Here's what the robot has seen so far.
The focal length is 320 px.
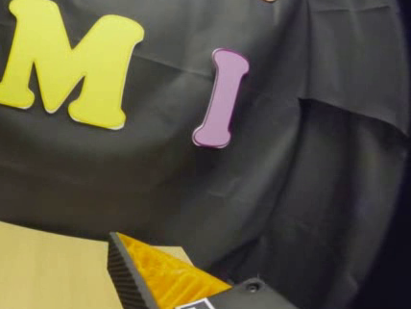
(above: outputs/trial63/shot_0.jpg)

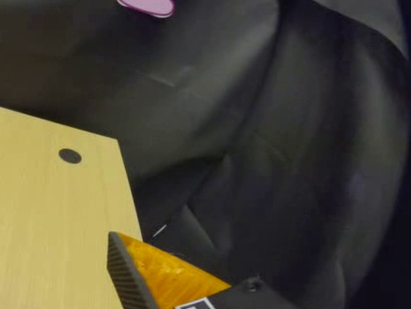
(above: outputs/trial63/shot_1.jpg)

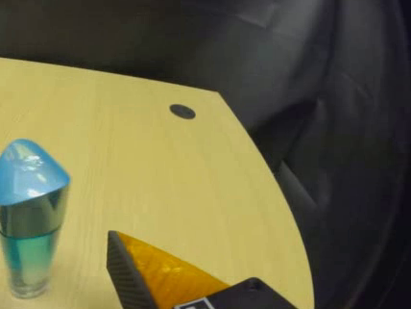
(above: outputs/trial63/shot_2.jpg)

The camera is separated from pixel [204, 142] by 54.3 centimetres.
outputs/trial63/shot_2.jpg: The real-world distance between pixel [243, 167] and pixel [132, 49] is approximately 40.0 centimetres.
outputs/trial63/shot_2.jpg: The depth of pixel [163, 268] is 12.7 centimetres.
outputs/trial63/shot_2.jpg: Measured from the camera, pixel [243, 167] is 52.0 centimetres away.
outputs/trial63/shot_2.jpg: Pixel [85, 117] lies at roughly 48.2 centimetres from the camera.
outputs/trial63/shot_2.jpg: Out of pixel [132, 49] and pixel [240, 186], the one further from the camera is pixel [132, 49].
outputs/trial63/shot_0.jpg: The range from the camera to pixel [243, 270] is 129.8 centimetres.
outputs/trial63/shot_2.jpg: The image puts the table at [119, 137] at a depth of 47.1 centimetres.
